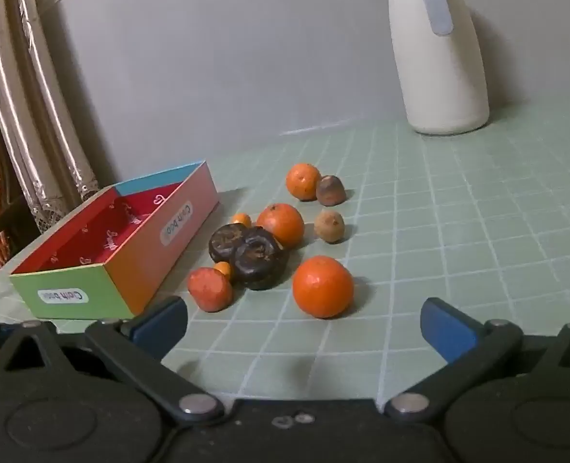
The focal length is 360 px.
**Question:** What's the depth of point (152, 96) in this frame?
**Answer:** 72.5 cm

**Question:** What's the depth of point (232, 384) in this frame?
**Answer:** 19.4 cm

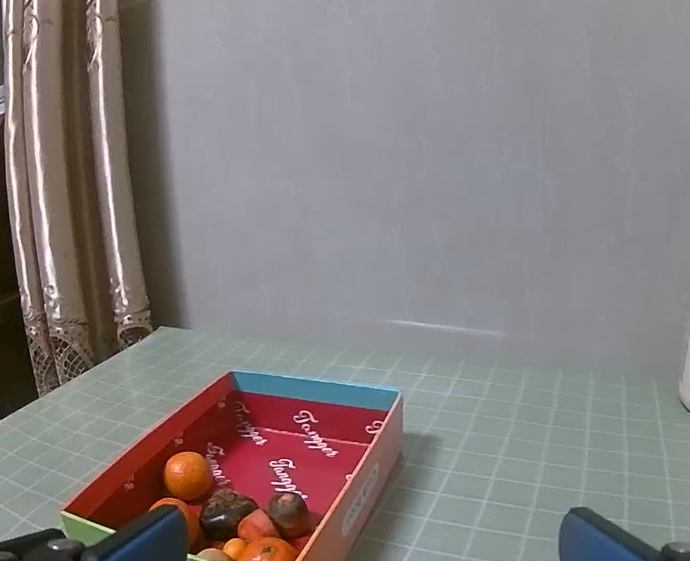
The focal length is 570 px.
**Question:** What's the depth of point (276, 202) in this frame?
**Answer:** 79.7 cm

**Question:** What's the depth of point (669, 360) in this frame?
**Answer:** 60.1 cm

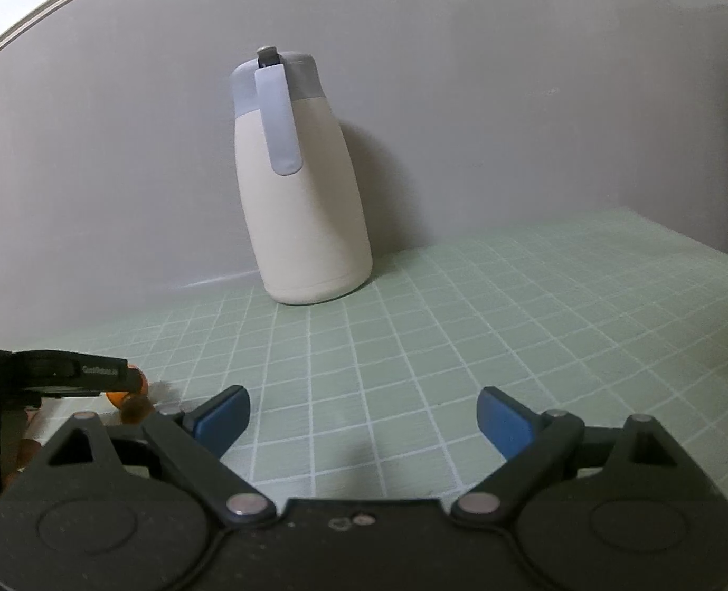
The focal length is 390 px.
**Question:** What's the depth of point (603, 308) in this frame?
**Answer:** 29.4 cm

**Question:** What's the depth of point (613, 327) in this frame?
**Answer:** 26.5 cm

